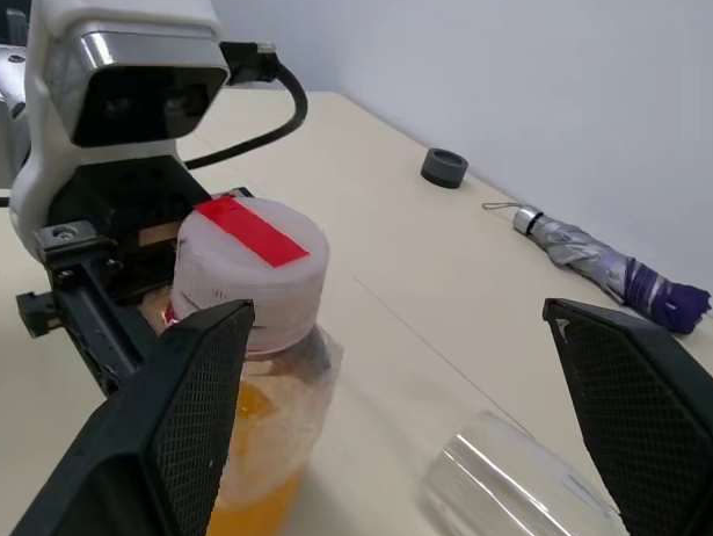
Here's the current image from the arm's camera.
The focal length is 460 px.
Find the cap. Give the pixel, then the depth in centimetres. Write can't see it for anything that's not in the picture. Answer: (253,261), 11.6cm
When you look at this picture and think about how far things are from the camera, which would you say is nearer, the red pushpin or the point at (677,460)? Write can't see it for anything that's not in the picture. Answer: can't see it
